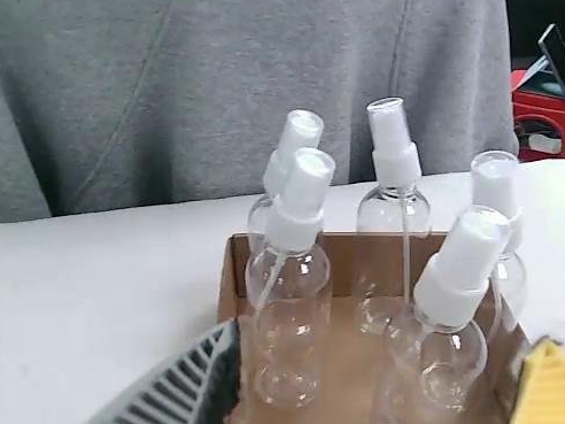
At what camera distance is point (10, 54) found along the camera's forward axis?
1.557ft

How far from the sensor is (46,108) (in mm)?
506

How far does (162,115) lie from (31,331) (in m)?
0.223

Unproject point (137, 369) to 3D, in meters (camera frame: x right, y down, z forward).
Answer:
(-0.102, 0.111, 0.364)

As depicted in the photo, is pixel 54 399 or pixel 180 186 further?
pixel 180 186

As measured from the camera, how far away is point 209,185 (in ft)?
1.777

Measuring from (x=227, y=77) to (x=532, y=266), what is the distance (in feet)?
1.029

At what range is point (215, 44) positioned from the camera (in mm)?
452

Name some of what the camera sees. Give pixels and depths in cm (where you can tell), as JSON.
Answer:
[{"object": "grey cloth", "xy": [222, 63], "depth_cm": 46.2}, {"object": "bottles", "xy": [289, 294]}]

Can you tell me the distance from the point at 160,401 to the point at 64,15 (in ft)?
1.428

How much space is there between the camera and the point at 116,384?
0.355m

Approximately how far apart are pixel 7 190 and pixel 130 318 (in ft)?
0.733

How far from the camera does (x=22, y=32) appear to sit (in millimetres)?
460

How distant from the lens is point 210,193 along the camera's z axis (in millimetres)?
549

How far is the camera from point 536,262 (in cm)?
45.1

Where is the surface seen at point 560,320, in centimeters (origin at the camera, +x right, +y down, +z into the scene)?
(21.2, 8.2, 39.7)

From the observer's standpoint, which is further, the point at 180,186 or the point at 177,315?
the point at 180,186

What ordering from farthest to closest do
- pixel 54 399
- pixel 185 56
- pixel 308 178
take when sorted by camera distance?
pixel 185 56, pixel 54 399, pixel 308 178
